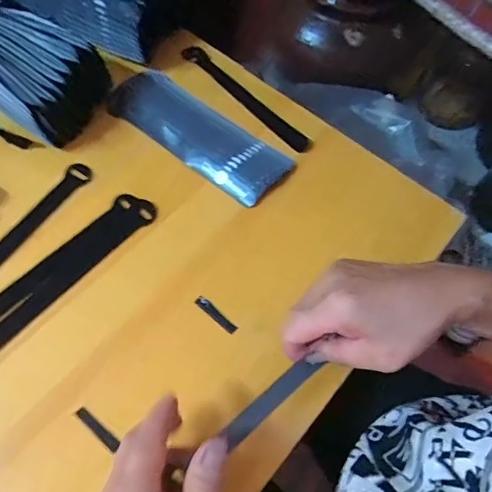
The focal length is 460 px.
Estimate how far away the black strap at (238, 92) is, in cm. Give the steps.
Endpoints: (184, 48), (308, 151)
Actual span ~ 18.5 cm
Span in the image = sqrt((308 - 184)**2 + (151 - 48)**2) = 161 px
Depth = focal length * actual span / span in the image = 460 * 18.5 / 161 = 52.9 cm
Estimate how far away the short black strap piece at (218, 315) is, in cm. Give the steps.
Endpoints: (197, 297), (235, 331)
Actual span ~ 4.6 cm
Span in the image = sqrt((235 - 197)**2 + (331 - 297)**2) = 51 px
Depth = focal length * actual span / span in the image = 460 * 4.6 / 51 = 41.5 cm
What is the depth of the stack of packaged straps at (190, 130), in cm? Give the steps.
Endpoints: (119, 84), (275, 187)
Actual span ~ 20.0 cm
Span in the image = sqrt((275 - 119)**2 + (187 - 84)**2) = 187 px
Depth = focal length * actual span / span in the image = 460 * 20.0 / 187 = 49.2 cm
